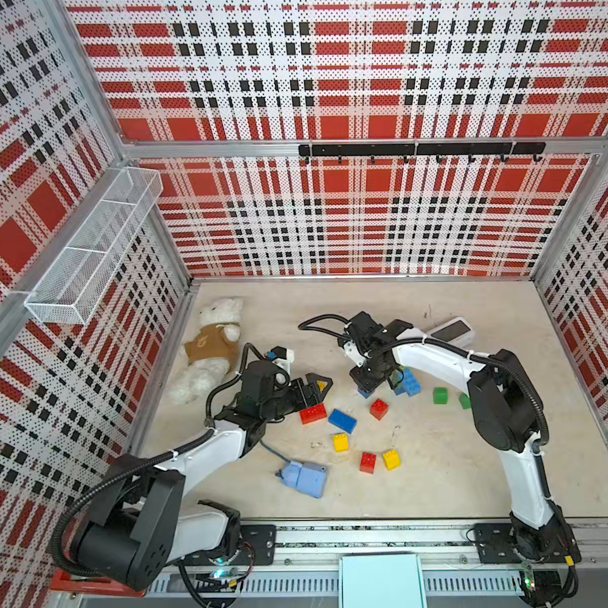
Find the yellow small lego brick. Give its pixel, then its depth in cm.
(392, 459), 84.5 cm
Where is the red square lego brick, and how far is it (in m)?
(368, 460), 0.824 m
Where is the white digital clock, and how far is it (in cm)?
(461, 334), 102.5 cm
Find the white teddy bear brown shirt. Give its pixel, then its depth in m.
(210, 357), 0.934 m
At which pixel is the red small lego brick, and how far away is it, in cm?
(378, 408), 90.2 cm
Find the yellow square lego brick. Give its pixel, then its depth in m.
(340, 441), 0.868 m
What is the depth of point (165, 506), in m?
0.424
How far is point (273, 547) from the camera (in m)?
0.743
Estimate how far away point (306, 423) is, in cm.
91.4
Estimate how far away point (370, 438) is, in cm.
89.5
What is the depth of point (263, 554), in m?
0.737
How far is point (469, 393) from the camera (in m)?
0.550
